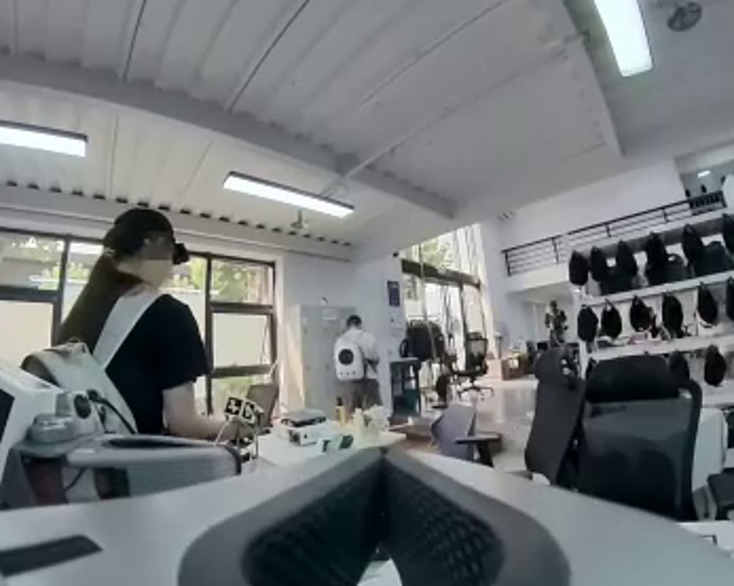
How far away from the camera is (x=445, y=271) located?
16.949ft

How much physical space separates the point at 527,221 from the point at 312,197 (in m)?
4.599

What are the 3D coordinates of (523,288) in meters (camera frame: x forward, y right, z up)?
(5.587, 2.936, 0.085)

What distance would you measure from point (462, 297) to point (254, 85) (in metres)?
4.506

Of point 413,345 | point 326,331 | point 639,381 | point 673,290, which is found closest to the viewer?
point 639,381

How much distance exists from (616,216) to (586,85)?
5.396 meters

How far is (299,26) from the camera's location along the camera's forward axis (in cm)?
143.7

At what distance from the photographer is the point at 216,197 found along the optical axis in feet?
10.731

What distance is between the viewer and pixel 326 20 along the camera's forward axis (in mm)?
1412

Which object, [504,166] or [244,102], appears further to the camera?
[504,166]

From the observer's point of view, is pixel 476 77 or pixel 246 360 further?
pixel 246 360

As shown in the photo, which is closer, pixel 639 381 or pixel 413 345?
pixel 639 381

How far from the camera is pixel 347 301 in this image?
192.06 inches

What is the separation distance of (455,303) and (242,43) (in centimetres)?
467.9

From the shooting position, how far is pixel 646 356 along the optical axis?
96.0 cm

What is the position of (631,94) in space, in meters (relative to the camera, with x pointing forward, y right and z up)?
(1.760, 2.004, 1.552)

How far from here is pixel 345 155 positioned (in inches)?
106.61

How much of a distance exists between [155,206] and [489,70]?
3.568 meters

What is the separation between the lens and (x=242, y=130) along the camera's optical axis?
6.926ft

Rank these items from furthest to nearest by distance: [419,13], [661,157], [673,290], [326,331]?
[326,331] → [661,157] → [673,290] → [419,13]

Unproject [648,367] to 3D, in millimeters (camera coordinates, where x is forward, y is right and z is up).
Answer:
(933, 1054, -280)

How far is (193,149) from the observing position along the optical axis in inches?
95.18

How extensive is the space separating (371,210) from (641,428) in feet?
11.328
